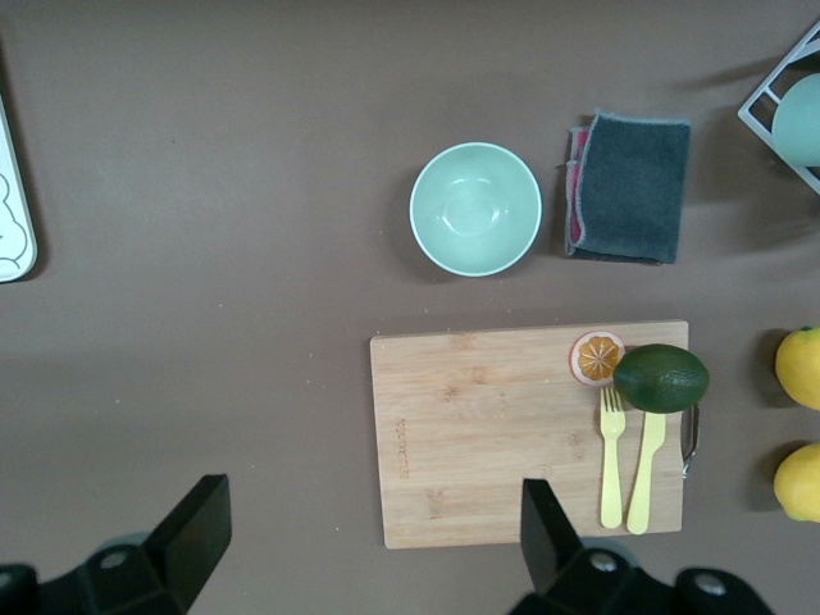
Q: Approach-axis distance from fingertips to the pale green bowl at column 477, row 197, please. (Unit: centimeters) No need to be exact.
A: 34 cm
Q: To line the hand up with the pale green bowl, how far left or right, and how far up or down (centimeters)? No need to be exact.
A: 8 cm right, 13 cm up
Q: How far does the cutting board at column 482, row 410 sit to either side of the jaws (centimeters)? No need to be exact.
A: 9 cm right
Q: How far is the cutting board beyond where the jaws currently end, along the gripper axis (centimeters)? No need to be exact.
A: 35 cm
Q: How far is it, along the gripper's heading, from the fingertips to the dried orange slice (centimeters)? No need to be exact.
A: 34 cm
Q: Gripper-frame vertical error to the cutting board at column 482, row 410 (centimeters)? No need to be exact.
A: 9 cm down
